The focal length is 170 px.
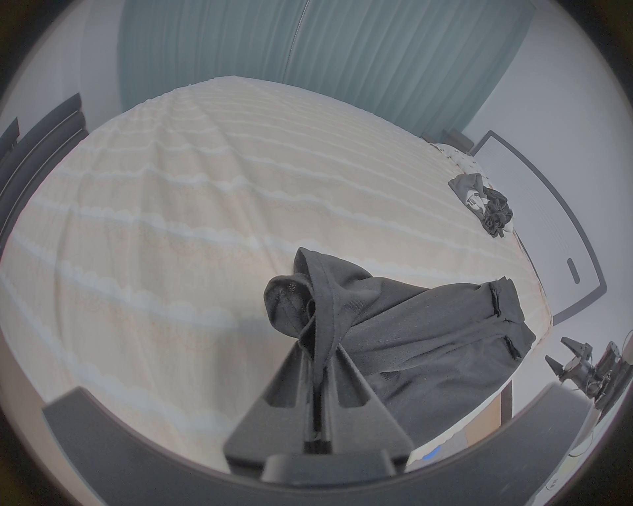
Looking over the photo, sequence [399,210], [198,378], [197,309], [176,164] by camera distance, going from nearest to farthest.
[198,378], [197,309], [176,164], [399,210]

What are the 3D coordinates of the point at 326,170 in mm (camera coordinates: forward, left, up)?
(273, -20, 141)

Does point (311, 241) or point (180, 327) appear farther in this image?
point (311, 241)

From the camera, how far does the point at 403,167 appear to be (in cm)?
43.2

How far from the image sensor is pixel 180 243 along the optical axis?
0.133 metres

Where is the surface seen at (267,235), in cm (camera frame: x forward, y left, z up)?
(16.8, 4.8, 1.8)

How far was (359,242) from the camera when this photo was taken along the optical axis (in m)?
0.204

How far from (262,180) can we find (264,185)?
0.039ft

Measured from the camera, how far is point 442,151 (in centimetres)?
98.8

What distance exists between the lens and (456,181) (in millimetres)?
530

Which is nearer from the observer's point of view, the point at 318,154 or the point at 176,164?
the point at 176,164

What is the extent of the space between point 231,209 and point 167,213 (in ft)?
0.230

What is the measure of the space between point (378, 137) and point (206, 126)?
566 mm

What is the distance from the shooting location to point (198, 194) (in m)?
0.165

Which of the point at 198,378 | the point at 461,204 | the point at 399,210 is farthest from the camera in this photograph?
the point at 461,204

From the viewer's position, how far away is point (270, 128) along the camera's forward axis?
1.011 ft

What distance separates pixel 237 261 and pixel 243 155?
0.179m

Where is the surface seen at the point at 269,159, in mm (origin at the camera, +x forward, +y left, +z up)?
(239, 70, 144)

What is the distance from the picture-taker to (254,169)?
0.710ft

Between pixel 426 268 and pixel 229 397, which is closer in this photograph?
pixel 229 397

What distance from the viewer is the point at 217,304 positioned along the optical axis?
0.121m

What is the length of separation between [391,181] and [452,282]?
236mm

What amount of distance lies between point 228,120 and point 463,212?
69.5 cm
